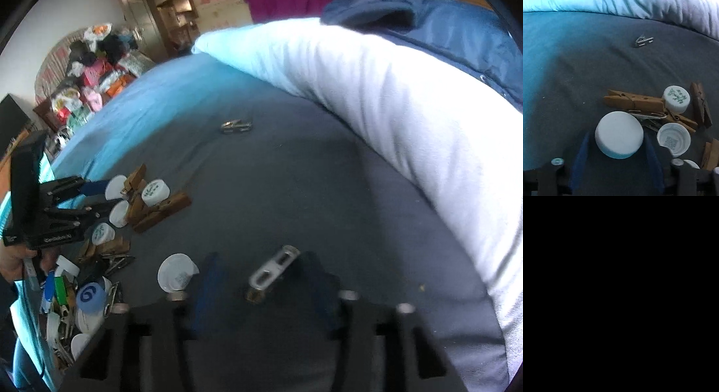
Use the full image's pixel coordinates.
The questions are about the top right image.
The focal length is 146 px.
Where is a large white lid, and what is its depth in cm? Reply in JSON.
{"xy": [619, 135], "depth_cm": 10.8}
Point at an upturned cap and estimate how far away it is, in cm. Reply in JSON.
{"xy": [674, 139], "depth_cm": 11.4}
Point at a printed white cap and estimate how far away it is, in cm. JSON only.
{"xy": [676, 98], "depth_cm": 13.7}
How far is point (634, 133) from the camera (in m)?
0.110
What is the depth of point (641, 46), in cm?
21.0
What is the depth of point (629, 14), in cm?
28.9
